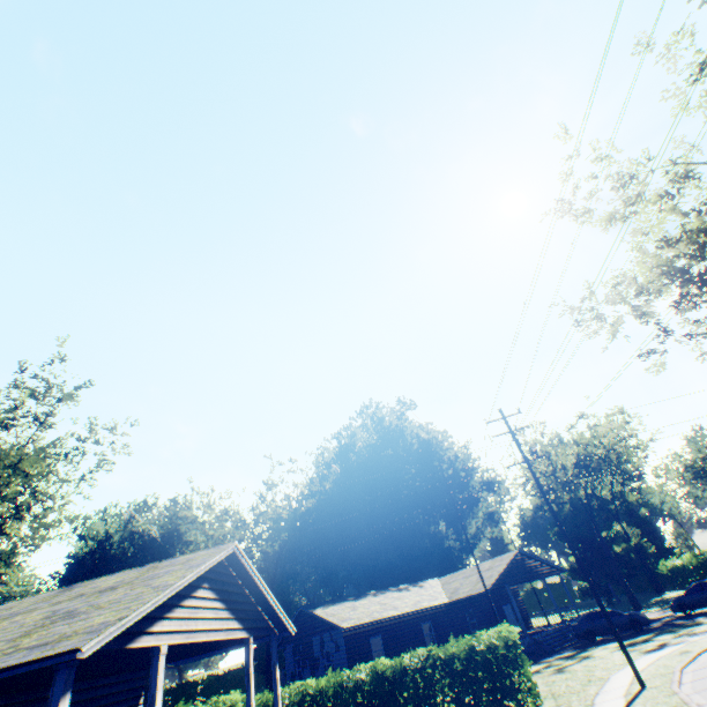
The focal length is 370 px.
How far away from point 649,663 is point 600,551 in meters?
41.6

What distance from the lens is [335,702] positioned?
1521 cm

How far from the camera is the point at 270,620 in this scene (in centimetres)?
1351

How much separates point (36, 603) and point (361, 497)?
41.4m

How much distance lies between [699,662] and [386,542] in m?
32.1

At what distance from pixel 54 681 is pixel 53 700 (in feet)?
0.76

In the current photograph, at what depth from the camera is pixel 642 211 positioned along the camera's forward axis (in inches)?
659

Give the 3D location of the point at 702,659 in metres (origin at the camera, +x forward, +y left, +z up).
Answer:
(15.64, -14.69, -12.95)

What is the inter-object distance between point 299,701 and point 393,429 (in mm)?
38215

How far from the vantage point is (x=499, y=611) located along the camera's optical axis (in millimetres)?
33524

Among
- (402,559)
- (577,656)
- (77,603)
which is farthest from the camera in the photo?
(402,559)

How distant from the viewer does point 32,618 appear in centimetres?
776

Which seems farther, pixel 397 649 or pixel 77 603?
pixel 397 649

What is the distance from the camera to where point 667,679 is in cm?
1387

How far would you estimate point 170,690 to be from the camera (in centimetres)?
5862

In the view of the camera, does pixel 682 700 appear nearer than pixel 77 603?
No

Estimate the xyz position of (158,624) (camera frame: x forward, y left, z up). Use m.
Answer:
(7.71, 4.08, -5.72)

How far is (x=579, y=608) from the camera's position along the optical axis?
57.6m

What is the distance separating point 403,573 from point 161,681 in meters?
43.2

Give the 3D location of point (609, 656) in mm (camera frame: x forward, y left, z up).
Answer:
(19965, -13750, -16429)

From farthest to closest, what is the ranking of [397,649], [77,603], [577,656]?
[397,649], [577,656], [77,603]

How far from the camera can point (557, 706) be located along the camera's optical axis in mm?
14200

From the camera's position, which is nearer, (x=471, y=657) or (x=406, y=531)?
(x=471, y=657)
